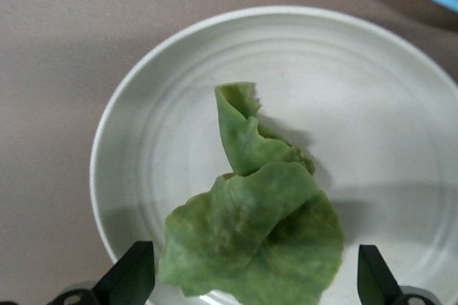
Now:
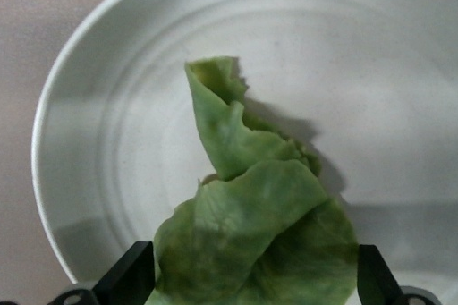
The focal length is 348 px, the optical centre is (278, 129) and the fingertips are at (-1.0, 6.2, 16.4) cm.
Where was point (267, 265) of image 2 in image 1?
[269, 245]
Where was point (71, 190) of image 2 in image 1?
[114, 185]
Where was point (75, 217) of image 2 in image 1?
[116, 206]
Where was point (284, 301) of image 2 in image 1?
[283, 276]
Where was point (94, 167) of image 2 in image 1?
[133, 168]
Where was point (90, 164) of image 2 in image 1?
[131, 165]
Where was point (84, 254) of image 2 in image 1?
[120, 234]
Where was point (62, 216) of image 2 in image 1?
[106, 204]
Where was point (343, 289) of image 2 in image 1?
[332, 267]
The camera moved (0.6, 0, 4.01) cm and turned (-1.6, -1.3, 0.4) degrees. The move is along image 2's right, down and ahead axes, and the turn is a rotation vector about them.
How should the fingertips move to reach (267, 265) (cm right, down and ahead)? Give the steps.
Same point in image 1: (269, 245)
Lens distortion: small
Without the rotation = (269, 245) rotated by (1.6, 1.3, -0.4) degrees = (278, 234)
Shift in y = 234 - 265 = -31 px
Pixels from centre = 234 - 129 = 105 px
Depth = (focal length * move down - pixels from centre * move ahead) / shift = (348 * 0 - 105 * 4.01) / (-31) = (0 - 421.05) / (-31) = -421.05 / (-31) = 13.6 cm
Right of the camera = (x - centre x) * depth / focal length = (267 - 278) * 13.6 / 348 = -0.4 cm
Down from the camera = (y - centre y) * depth / focal length = (265 - 129) * 13.6 / 348 = 5.3 cm
From the fingertips = (right, down, depth) - fingertips = (-0.4, 5.3, 13.6) - (-1.0, 6.2, 16.4) = (0.6, -0.9, -2.8) cm
Between the fingers? maybe
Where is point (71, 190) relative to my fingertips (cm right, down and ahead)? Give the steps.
Same point in image 1: (114, 185)
Lens distortion: small
Without the rotation = (114, 185) rotated by (1.6, 1.3, -0.4) degrees = (125, 176)
Shift in x = 125 - 71 = 54 px
Pixels from centre = 125 - 278 = -153 px
Depth = (focal length * move right - pixels from centre * move ahead) / shift = (348 * 0.6 - (-153) * 4.01) / 54 = (208.8 - (-613.53)) / 54 = 822.33 / 54 = 15.2 cm
Right of the camera: about -9.2 cm
Down from the camera: about 2.7 cm
From the fingertips = (right, down, depth) - fingertips = (-9.2, 2.7, 15.2) - (-1.0, 6.2, 16.4) = (-8.2, -3.5, -1.2) cm
Between the fingers? no
